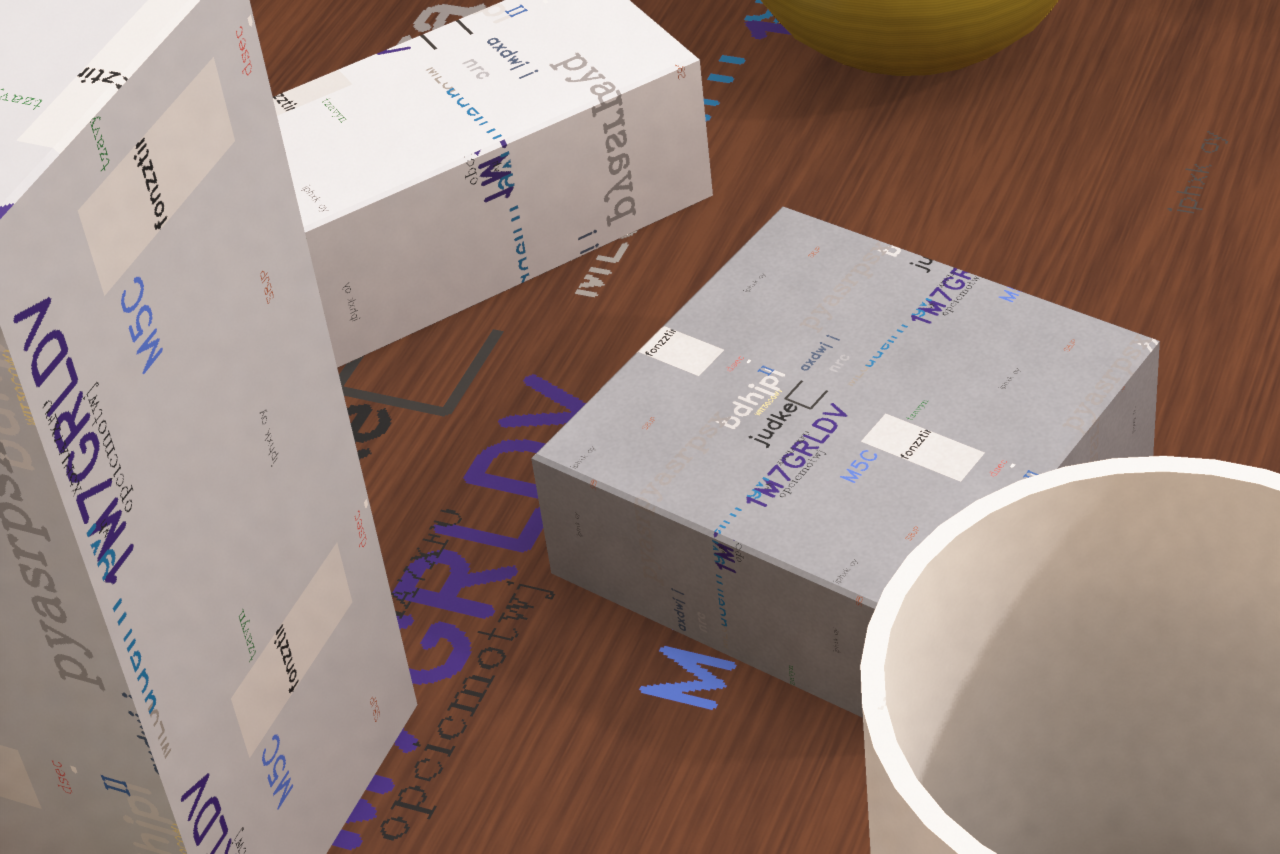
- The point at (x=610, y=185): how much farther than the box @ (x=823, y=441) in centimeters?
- 8.6 centimetres
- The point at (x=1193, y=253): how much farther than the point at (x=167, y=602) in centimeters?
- 15.9 centimetres
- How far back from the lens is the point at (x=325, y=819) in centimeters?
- 42.9 centimetres
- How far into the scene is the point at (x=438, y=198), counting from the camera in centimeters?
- 51.2 centimetres
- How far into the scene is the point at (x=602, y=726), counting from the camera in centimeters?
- 44.7 centimetres
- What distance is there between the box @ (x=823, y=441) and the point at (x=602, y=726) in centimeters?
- 6.3 centimetres
